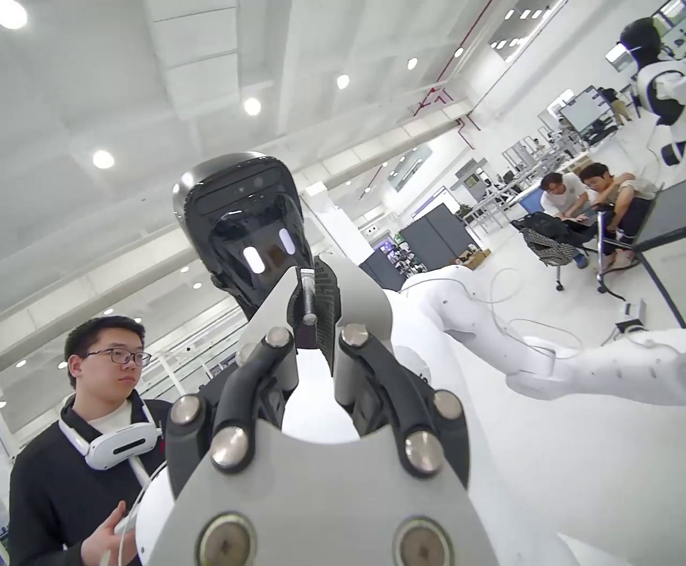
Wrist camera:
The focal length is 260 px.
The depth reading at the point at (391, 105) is 5.79 m.
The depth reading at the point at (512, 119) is 5.64 m.
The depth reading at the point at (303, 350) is 0.32 m.
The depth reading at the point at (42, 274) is 3.94 m.
